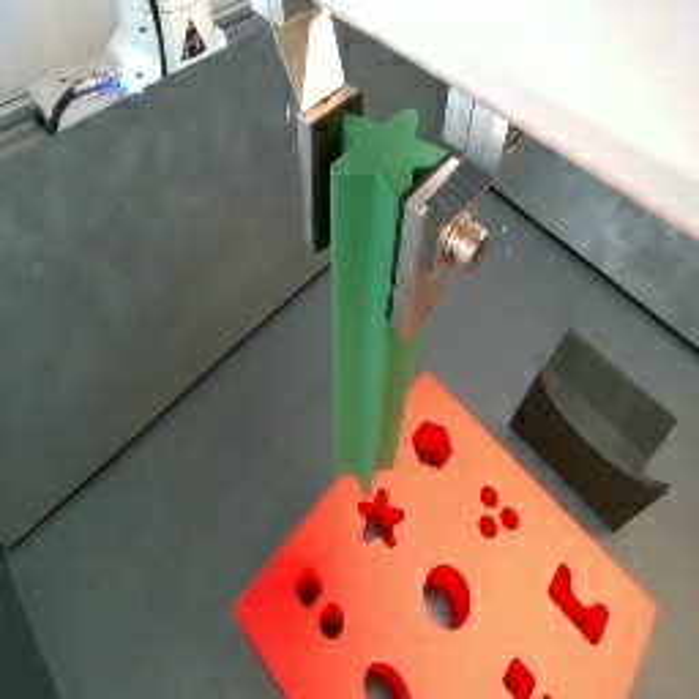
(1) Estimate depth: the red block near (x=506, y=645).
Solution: 0.308 m
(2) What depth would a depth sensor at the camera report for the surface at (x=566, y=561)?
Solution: 0.338 m
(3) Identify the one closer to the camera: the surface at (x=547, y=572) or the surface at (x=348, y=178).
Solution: The surface at (x=348, y=178)
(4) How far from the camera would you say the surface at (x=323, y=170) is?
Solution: 0.138 m
